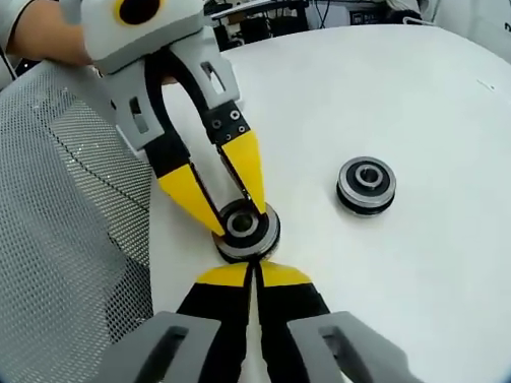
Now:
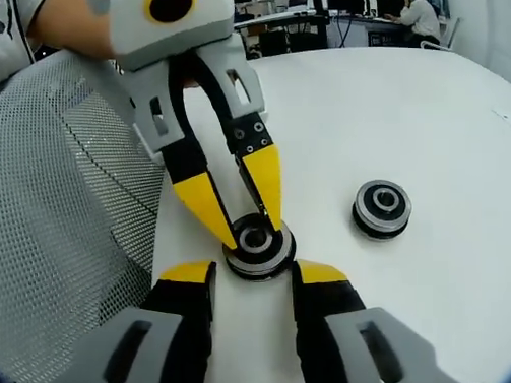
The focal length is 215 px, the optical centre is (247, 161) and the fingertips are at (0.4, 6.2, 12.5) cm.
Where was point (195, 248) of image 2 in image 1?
[187, 239]
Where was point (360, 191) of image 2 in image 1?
[342, 169]
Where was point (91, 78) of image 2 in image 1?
[73, 86]
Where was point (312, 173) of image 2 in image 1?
[294, 154]
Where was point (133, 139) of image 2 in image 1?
[120, 140]
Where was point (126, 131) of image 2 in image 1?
[112, 133]
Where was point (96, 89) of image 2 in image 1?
[78, 97]
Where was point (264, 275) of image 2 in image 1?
[253, 258]
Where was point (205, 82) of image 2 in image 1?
[182, 77]
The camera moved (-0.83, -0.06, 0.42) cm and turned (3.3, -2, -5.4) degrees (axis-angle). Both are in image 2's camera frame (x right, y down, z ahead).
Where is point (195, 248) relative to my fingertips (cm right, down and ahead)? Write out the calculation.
Same point in image 1: (187, 239)
Lens distortion: small
With the camera's turn undone = (187, 239) rotated by (-3.3, 2, 5.4) degrees = (186, 247)
Disparity in x = 186 - 195 = -9 px, too small to triangulate
Depth by eye ≈ 14.3 cm
Right of the camera ≈ -3.7 cm
Down from the camera ≈ 6.3 cm
From the fingertips = (right, down, depth) - fingertips = (-3.7, 6.3, 14.3) - (0.4, 6.2, 12.5) = (-4.1, 0.1, 1.8) cm
Would closing now pinch that exact spot? no
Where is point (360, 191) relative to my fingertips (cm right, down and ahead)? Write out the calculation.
Same point in image 1: (342, 169)
Lens distortion: too large to triangulate
Depth by eye ≈ 13.3 cm
Right of the camera ≈ 7.8 cm
Down from the camera ≈ 2.1 cm
From the fingertips = (right, down, depth) - fingertips = (7.8, 2.1, 13.3) - (0.4, 6.2, 12.5) = (7.4, -4.1, 0.8) cm
Would closing now pinch that exact spot? no
